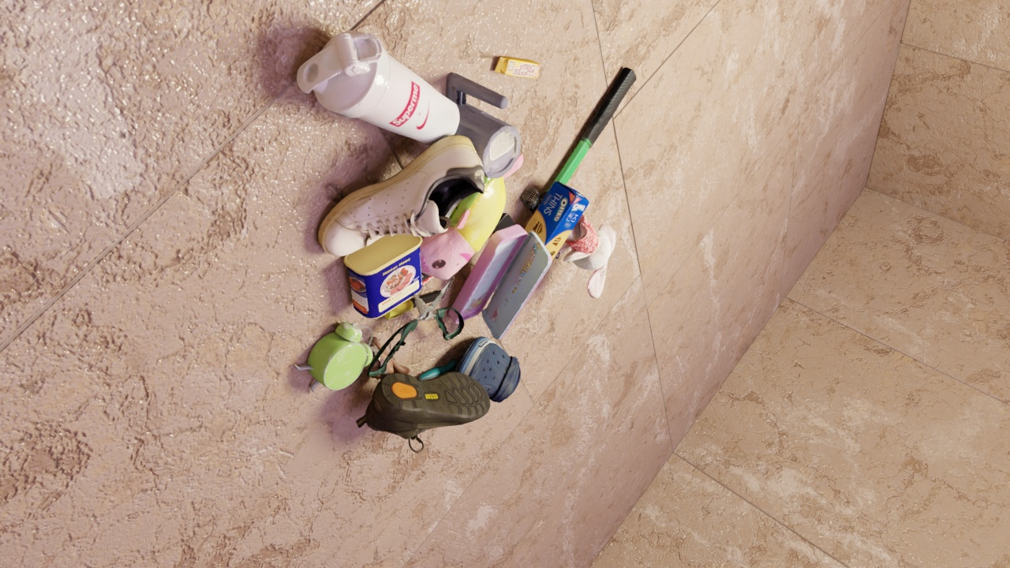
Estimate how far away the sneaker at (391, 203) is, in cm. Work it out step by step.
Edge pixels: (324, 250), (478, 156)
Actual size parallel to the image plane: about 23.8 cm
Apparent size = sqrt((478 - 324)^2 + (250 - 156)^2) = 180 px
Focal length: about 720 px
Depth = focal length * actual size / apparent size = 720 * 23.8 / 180 = 95.2 cm
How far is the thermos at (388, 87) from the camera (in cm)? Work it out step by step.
Edge pixels: (329, 40), (454, 134)
Actual size parallel to the image plane: about 19.0 cm
Apparent size = sqrt((454 - 329)^2 + (134 - 40)^2) = 156 px
Depth = focal length * actual size / apparent size = 720 * 19.0 / 156 = 87.7 cm
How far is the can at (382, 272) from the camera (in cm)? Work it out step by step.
Edge pixels: (388, 236), (388, 317)
Actual size parallel to the image plane: about 11.8 cm
Apparent size = 317 - 236 = 81 px
Depth = focal length * actual size / apparent size = 720 * 11.8 / 81 = 104.9 cm
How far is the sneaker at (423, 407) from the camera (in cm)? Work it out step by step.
Edge pixels: (365, 409), (488, 409)
Actual size parallel to the image plane: about 20.7 cm
Apparent size = 488 - 365 = 123 px
Depth = focal length * actual size / apparent size = 720 * 20.7 / 123 = 121.2 cm
